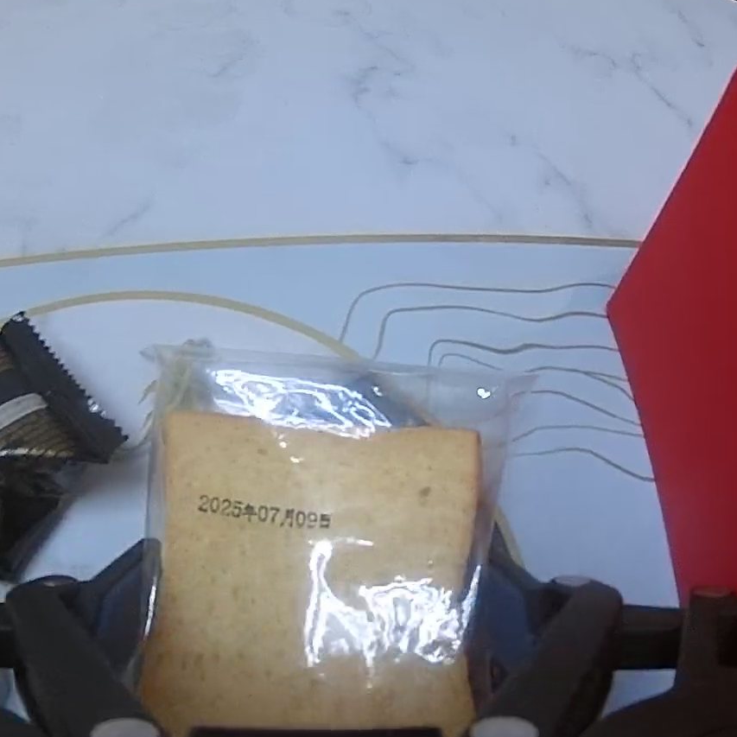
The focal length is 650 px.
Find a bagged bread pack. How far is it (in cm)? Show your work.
Location: (323, 498)
Endpoints: (160, 541), (479, 571)
Apparent size = √((479 - 160)² + (571 - 541)²) = 320 px
Physical size ≈ 6.3 cm
Distance = focal length · physical size / apparent size = 650 · 6.3 / 320 = 12.8 cm
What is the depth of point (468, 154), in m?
0.241
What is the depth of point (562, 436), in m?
0.186
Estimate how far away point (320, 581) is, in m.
0.119
